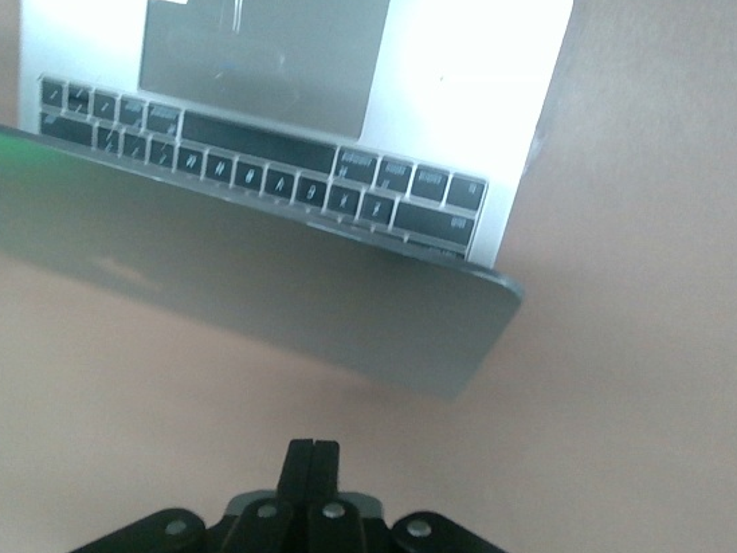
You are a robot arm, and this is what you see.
Which has the lower depth value, the grey lid located at (254,277) or the spot at (688,180)?
The spot at (688,180) is nearer the lens.
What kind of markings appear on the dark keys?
Light-coloured letters and symbols
camera to the spot at (561,285) distance pls
No need to be exact.
11 in or so.
Tell me the distance from the viewpoint to the spot at (635,341). No need to be exact.
It's 11 in away.
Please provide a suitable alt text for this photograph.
An open silver laptop with black keys lies on a plain beige surface above a black gripper.
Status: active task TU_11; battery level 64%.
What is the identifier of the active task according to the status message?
TU_11
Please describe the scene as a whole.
An open laptop with a silver body and black keys is seen upside down and at a slight tilt in the upper part of the view, resting on a plain beige or pinkish surface. Its screen section extends towards the viewer and has a faint green glow at the left edge. A black gripper with visible screws is at the bottom of the image.
